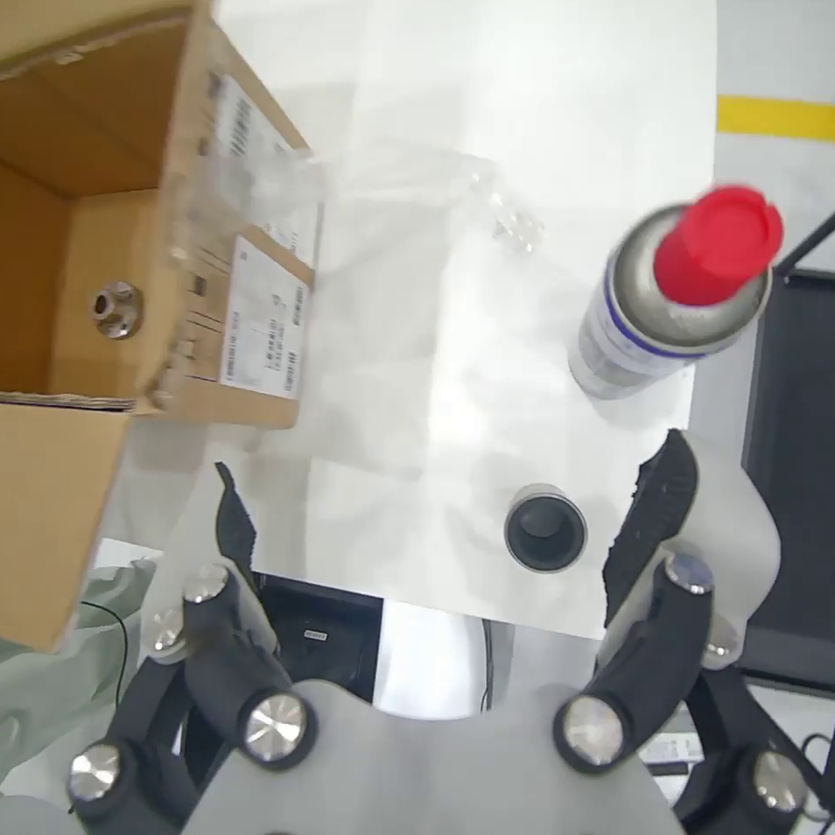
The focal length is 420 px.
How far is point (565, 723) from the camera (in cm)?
5.6
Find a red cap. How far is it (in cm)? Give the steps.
Position in the image: (725, 241)
Edges: (682, 214), (748, 280)
Size in pixels = √((748 − 682)² + (280 − 214)²) = 93 px
Real size ≈ 3.0 cm
Depth = focal length × real size ÷ size in pixels = 420 × 3.0 ÷ 93 = 13.5 cm
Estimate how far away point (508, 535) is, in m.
0.27
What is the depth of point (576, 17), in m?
0.32
